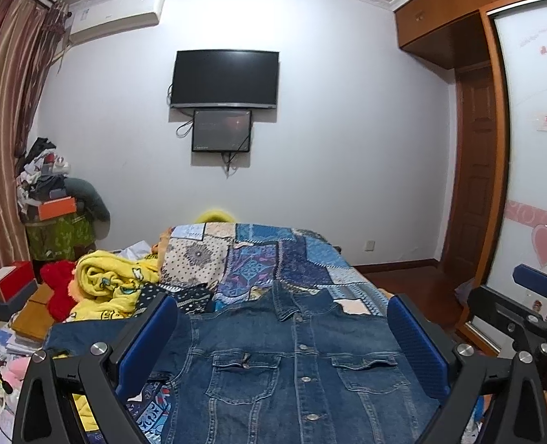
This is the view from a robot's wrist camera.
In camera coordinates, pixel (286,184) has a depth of 5.9 feet.
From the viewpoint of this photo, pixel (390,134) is 6.0 feet away.
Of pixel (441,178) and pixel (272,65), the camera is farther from pixel (441,178).
